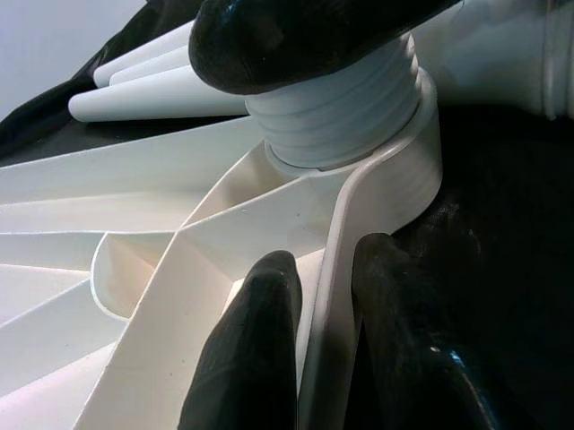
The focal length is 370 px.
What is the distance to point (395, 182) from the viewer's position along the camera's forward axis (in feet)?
0.371

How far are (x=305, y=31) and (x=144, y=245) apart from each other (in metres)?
0.116

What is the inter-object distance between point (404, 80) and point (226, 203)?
0.078m

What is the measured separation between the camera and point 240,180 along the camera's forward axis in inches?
5.79

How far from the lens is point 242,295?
76mm

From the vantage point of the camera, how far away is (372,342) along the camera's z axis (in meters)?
0.076

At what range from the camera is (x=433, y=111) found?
0.372 feet

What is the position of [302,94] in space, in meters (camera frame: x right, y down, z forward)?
(0.003, -0.031, 0.094)

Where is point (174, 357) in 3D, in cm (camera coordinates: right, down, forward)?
(-3.9, 4.8, 12.2)

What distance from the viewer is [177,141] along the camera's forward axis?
18.9 cm

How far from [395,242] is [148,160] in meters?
0.160

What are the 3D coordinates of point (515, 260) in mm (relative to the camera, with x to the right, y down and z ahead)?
(65, 13, 106)

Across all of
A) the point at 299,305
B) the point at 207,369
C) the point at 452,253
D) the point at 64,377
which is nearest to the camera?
the point at 207,369

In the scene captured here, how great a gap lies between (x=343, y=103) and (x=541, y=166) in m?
0.072

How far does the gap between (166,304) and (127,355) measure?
0.068 ft

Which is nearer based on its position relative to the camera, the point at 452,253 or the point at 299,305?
the point at 299,305

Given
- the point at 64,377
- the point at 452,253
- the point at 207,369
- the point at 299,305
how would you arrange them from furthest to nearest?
the point at 64,377
the point at 452,253
the point at 299,305
the point at 207,369

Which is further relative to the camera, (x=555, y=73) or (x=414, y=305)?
(x=555, y=73)

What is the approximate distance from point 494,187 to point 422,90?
41 millimetres

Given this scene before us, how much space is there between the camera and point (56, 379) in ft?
0.525

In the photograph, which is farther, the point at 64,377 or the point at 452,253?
the point at 64,377

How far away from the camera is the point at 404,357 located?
2.41 inches

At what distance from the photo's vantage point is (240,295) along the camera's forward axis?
7.6 cm
